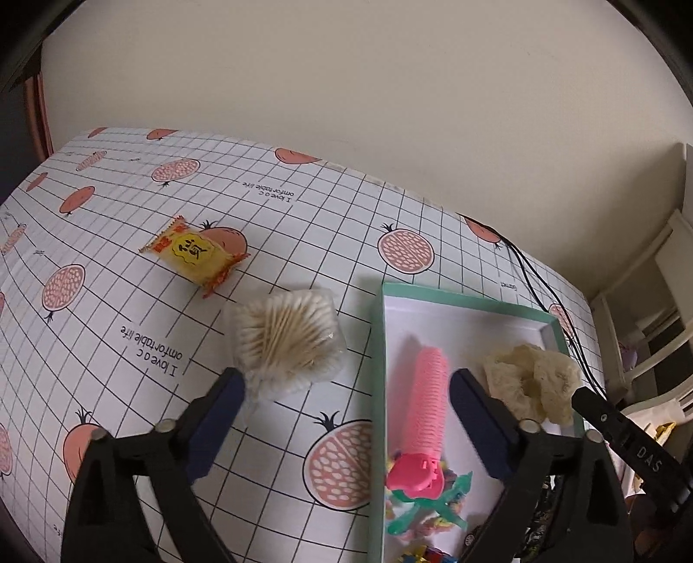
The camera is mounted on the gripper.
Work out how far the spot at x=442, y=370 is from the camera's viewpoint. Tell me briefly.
It's roughly 17.5 cm from the lens.

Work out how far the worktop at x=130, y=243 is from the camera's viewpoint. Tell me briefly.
It's roughly 20.2 cm from the lens.

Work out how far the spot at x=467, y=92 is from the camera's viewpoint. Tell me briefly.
It's roughly 25.0 cm from the lens.

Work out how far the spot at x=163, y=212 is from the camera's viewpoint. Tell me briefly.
It's roughly 23.3 cm from the lens.

